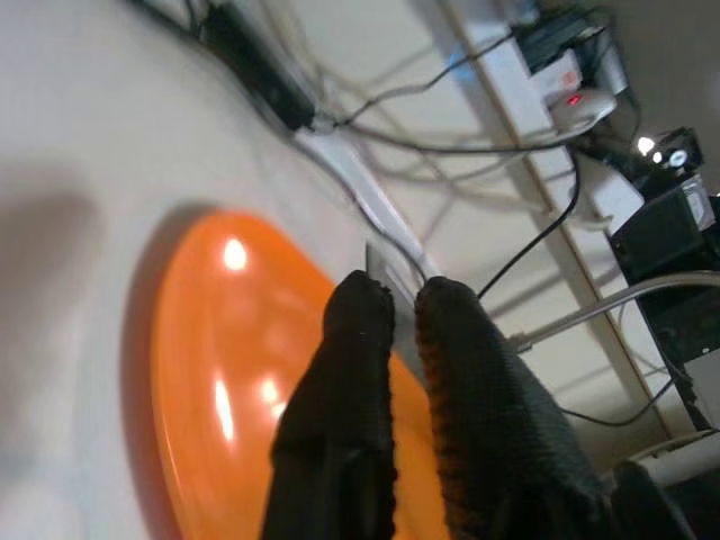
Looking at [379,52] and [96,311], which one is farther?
[379,52]

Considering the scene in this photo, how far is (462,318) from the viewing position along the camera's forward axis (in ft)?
0.27

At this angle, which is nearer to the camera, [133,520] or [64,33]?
[133,520]

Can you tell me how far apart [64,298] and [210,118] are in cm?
20.8

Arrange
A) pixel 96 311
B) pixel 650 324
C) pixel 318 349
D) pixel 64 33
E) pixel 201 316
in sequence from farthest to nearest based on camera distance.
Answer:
pixel 650 324 > pixel 64 33 > pixel 201 316 > pixel 96 311 > pixel 318 349

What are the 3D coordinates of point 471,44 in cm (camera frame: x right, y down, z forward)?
(10.9, -23.0, 44.6)

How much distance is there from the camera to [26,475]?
0.395ft

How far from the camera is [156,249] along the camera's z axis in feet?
0.68

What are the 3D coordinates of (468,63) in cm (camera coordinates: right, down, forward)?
(11.1, -22.1, 46.9)

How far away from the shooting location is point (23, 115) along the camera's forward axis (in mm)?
181

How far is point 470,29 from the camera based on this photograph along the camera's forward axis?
43.5cm

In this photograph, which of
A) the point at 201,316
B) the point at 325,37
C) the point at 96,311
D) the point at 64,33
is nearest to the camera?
the point at 96,311

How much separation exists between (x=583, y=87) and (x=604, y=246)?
19.5cm

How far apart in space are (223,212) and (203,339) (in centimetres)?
9.1

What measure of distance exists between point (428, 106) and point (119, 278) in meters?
0.40

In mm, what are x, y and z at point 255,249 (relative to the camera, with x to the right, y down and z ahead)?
(-60, -14, 254)

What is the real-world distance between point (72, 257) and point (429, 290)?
0.14m

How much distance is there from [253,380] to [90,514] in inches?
3.34

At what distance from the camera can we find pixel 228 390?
0.19m

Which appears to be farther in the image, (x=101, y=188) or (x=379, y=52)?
(x=379, y=52)

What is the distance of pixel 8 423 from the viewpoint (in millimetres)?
123

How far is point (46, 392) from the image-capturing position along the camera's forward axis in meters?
0.14

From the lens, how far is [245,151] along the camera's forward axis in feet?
1.15
